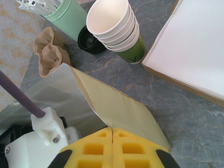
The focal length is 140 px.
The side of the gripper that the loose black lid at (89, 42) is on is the left.
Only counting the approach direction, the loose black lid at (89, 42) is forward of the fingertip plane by 38.8cm.
